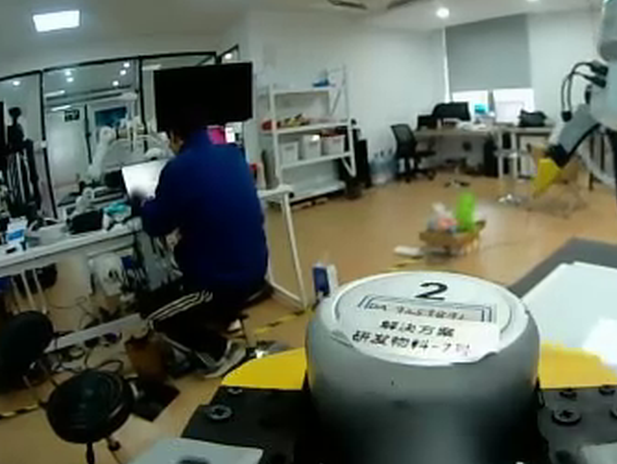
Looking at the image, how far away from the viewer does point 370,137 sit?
18.043 feet

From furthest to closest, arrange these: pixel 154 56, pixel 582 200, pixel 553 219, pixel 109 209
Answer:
1. pixel 154 56
2. pixel 582 200
3. pixel 553 219
4. pixel 109 209

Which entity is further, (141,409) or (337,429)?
(141,409)

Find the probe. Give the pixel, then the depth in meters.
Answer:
(420, 413), 0.065 meters

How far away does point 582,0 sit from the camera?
11.141 ft

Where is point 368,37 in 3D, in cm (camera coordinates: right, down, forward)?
(74.8, -279.0, 512.3)

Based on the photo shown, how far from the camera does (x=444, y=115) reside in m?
5.398

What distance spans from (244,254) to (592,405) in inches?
62.13

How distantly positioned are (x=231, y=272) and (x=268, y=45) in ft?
13.247

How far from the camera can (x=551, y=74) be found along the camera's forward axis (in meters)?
4.262

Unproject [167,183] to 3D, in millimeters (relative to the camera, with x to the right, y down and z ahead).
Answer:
(-562, -166, 1458)

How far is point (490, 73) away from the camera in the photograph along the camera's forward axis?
16.074 feet

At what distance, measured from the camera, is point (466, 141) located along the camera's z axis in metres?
5.234

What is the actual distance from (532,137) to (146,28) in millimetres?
5538

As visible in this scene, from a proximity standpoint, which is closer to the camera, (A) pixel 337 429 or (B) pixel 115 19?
(A) pixel 337 429

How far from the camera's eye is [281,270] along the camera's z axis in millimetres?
3038

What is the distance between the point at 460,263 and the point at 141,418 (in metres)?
2.266

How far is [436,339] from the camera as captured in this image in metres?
0.067
